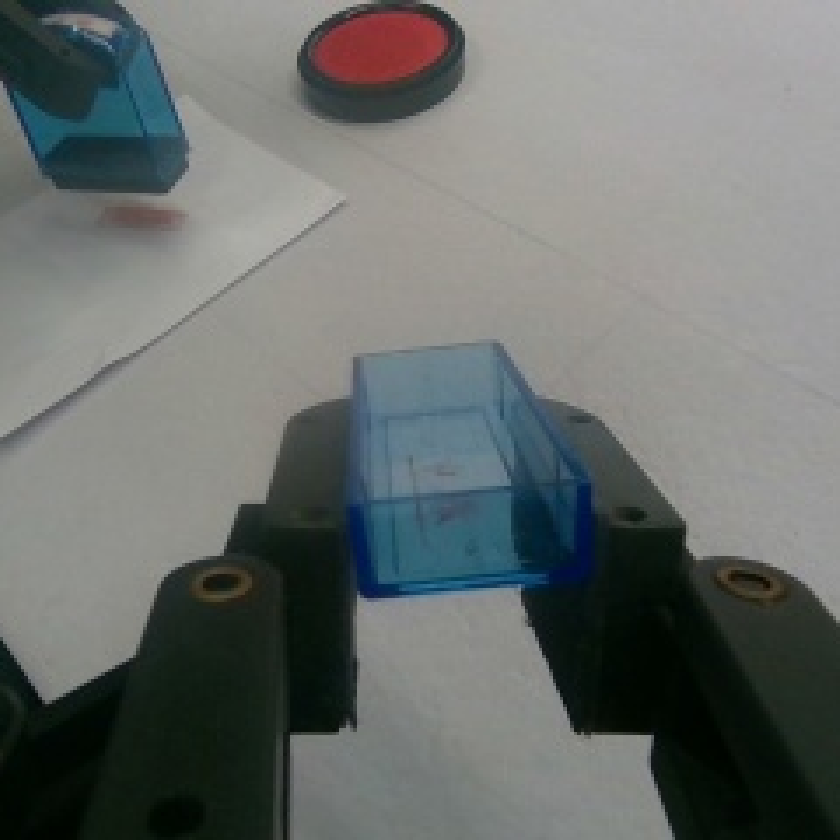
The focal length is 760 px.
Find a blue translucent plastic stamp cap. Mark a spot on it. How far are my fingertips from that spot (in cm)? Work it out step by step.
Where the fingertips would meet: pixel (429, 463), depth ~ 11.2 cm
Blue translucent plastic stamp cap: pixel (117, 148), depth ~ 25.1 cm
Ahead = object depth - fingertip depth = 25.1 - 11.2 = 13.9 cm
Right of the fingertips ~ -9.2 cm
Down from the fingertips ~ -9.6 cm
Distance = sqrt(ahead**2 + right**2 + down**2) = sqrt(13.9**2 + (-9.2)**2 + (-9.6)**2) = 19.2 cm
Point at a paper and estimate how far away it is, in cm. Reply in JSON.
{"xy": [85, 274], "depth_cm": 27.4}
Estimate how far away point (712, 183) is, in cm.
25.7
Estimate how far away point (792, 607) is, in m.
0.067
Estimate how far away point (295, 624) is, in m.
0.077
